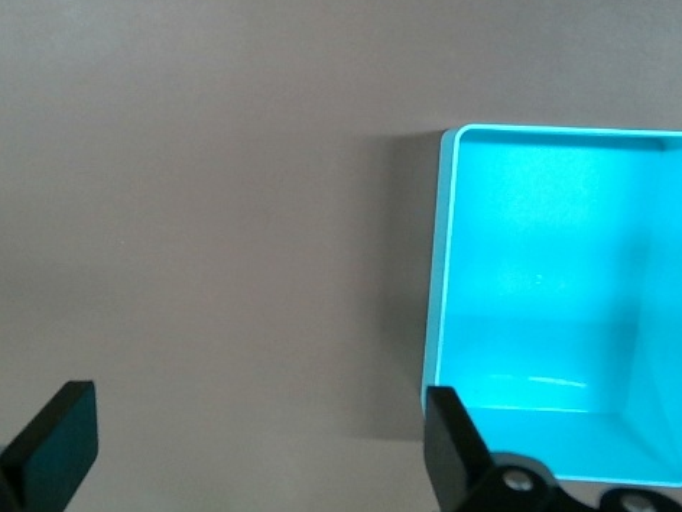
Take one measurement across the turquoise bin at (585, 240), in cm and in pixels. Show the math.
Actual size ≈ 32.2 cm
Edge pixels: (570, 479), (596, 129)
Apparent size = sqrt((596 - 570)^2 + (479 - 129)^2) = 351 px
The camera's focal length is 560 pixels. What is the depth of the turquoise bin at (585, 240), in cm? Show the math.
Distance = focal length * actual size / apparent size = 560 * 32.2 / 351 = 51.4 cm
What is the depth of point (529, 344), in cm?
58.1
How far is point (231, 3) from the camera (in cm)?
53.6
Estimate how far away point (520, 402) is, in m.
0.59
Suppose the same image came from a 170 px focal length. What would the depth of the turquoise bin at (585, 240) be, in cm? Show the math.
Distance = focal length * actual size / apparent size = 170 * 32.2 / 351 = 15.6 cm
